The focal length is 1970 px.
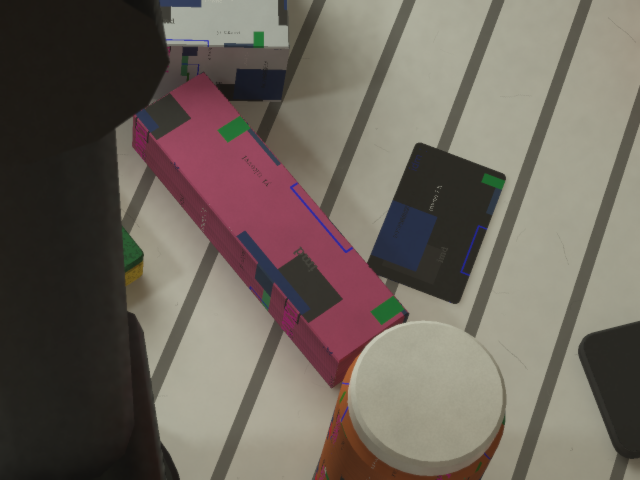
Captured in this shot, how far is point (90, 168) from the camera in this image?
1.954ft

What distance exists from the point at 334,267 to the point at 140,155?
134mm

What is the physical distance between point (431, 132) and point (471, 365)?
0.810 ft

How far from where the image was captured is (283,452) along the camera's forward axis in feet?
3.313

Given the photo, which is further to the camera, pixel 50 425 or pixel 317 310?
pixel 317 310

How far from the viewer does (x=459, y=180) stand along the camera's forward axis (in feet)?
3.574

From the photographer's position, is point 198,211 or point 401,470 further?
point 198,211

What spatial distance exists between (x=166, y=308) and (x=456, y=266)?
0.520 ft

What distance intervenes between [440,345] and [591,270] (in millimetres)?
211

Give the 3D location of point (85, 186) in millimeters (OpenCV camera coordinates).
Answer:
(-71, -16, 601)

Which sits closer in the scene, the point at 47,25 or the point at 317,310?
the point at 47,25

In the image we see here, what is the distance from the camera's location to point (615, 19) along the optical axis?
114.8cm

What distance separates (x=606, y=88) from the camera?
3.696 feet

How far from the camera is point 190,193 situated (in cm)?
104.1

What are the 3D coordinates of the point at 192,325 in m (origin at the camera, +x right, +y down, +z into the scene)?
(-0.067, 0.045, 1.036)

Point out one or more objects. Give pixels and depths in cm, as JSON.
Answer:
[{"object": "card", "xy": [436, 223], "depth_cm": 107.6}]

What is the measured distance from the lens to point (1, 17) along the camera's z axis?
0.464 metres

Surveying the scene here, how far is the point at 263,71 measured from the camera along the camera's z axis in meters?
1.070
